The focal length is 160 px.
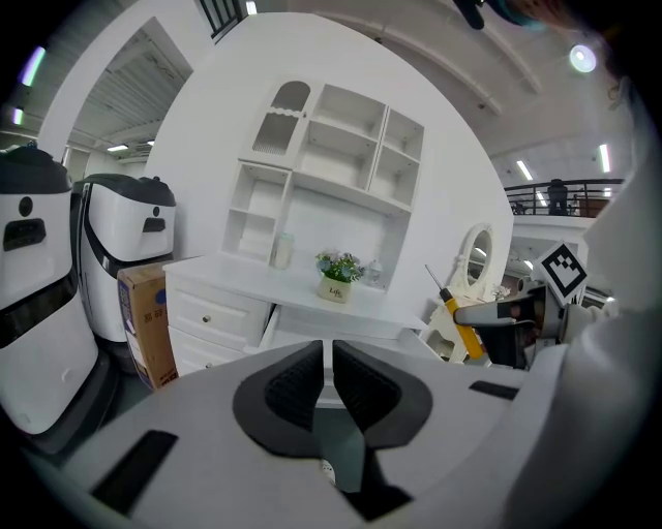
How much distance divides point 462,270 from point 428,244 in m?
0.476

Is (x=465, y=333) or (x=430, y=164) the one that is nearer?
(x=465, y=333)

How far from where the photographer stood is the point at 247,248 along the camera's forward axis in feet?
3.139

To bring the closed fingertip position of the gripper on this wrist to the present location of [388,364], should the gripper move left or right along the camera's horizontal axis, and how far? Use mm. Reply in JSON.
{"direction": "right", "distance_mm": 23}

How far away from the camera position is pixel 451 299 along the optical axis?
0.636 ft

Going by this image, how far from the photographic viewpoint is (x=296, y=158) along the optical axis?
692 millimetres

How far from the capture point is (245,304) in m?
0.438

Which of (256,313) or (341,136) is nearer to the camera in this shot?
(256,313)

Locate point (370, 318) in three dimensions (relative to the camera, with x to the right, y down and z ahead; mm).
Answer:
(142, 179, 496)

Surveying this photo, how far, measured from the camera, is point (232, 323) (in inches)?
17.40

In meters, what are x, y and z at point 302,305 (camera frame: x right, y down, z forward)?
(-0.077, 0.121, 0.458)

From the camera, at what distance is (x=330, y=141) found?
811 millimetres

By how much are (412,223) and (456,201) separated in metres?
0.566

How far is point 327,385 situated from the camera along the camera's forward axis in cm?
26.8

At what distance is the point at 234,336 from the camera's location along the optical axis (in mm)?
451

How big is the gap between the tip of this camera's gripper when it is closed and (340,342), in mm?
10

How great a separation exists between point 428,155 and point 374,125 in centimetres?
51.9

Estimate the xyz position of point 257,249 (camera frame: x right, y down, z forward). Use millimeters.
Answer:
(-467, -104, 970)

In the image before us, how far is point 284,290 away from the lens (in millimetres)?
528

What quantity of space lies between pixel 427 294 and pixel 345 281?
107.2cm

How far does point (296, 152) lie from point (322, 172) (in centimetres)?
29.7

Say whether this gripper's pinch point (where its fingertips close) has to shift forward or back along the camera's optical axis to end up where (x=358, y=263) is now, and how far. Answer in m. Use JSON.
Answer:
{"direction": "forward", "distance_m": 0.418}

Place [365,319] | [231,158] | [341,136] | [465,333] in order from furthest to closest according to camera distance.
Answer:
[231,158], [341,136], [365,319], [465,333]

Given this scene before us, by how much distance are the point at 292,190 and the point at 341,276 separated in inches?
25.13

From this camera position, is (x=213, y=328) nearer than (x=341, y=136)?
Yes

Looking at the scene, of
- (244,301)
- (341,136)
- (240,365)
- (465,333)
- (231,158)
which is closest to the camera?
(240,365)

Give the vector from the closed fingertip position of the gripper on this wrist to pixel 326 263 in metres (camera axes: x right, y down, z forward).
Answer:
(-0.015, -0.058, 0.424)
